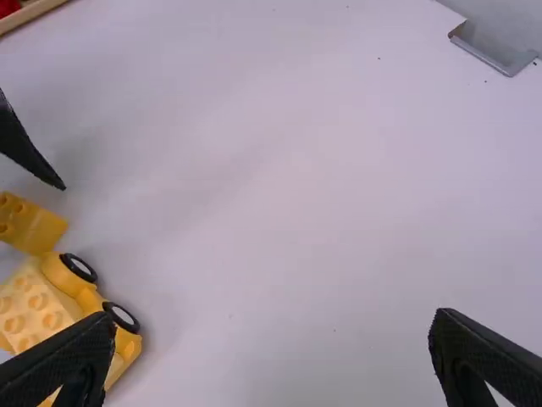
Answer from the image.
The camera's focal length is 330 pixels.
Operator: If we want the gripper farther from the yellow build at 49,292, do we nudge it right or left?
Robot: right
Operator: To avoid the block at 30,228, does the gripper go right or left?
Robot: right
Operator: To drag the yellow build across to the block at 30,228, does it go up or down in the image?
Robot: up
